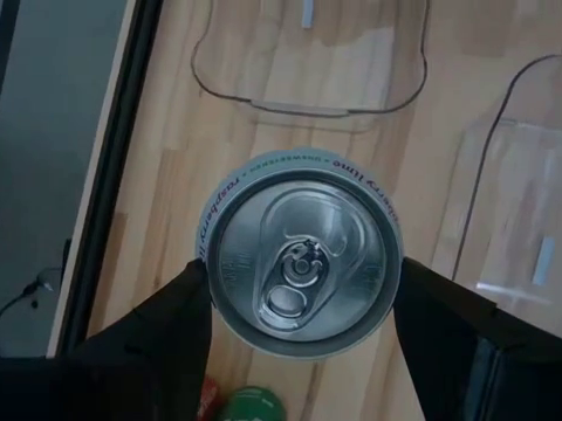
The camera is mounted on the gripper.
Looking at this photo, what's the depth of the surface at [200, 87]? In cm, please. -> It's roughly 38.8 cm from the lens.
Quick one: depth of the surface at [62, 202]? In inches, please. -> Estimated at 51.9 in.
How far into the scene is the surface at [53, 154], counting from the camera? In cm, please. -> 132.9 cm or so.
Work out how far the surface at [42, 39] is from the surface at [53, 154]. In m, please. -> ~0.437 m
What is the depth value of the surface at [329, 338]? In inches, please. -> 4.2 in.
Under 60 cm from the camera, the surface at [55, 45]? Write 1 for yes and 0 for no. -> 0
